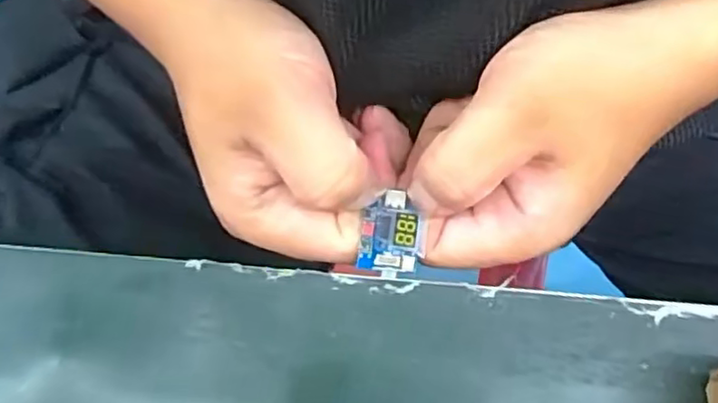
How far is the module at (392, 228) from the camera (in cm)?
23.2
